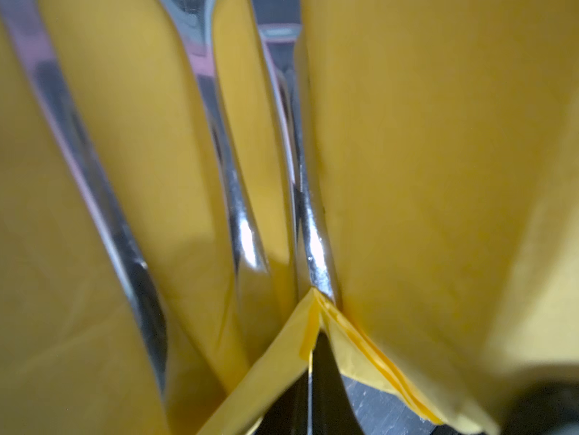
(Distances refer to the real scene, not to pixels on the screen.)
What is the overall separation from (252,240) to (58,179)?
0.143 feet

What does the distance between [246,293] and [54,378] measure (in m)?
0.046

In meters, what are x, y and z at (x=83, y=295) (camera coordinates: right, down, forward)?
(-0.046, 0.016, 0.060)

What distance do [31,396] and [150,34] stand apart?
0.259 ft

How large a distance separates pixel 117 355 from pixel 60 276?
0.024m

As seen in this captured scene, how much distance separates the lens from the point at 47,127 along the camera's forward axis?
0.049m

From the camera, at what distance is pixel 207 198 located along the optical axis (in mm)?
66

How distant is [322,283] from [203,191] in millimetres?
54

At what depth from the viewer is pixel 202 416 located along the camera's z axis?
0.084 metres

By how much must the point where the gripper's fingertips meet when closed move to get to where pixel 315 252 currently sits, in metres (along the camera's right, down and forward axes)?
(0.002, -0.036, -0.008)

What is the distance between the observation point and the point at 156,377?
2.90 inches

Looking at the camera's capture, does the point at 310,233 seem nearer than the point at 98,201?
No

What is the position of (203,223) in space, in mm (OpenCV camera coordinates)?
(-23, 1, 67)

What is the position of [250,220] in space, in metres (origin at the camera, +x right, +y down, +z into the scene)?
(-0.011, 0.001, 0.073)

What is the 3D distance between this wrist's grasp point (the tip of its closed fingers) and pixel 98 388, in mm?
62

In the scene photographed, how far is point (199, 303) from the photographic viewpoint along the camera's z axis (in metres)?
0.073

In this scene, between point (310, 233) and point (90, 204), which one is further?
point (310, 233)

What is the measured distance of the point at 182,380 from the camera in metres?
0.078

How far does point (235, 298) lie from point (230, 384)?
0.031m

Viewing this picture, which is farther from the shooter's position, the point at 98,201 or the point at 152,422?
the point at 152,422

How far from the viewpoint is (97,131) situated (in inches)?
2.07

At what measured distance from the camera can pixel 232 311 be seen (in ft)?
0.262

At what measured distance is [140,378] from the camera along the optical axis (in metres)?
0.071
